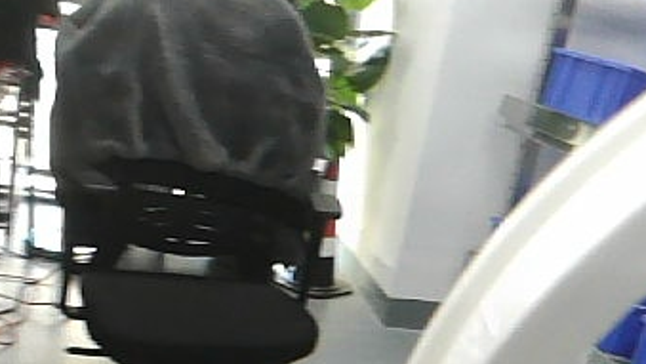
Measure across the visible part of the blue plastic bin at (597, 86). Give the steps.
Actual size: about 16.2 cm
Opposite edges: (588, 121), (606, 59)
Apparent size = sqrt((606 - 588)^2 + (121 - 59)^2) = 65 px
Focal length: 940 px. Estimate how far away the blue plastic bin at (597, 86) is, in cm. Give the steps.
Distance from the camera = focal length * actual size / apparent size = 940 * 16.2 / 65 = 234.3 cm
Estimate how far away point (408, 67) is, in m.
3.192
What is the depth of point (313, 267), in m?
2.246
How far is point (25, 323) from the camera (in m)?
2.737
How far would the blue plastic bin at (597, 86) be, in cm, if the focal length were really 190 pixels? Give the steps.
Distance from the camera = focal length * actual size / apparent size = 190 * 16.2 / 65 = 47.4 cm
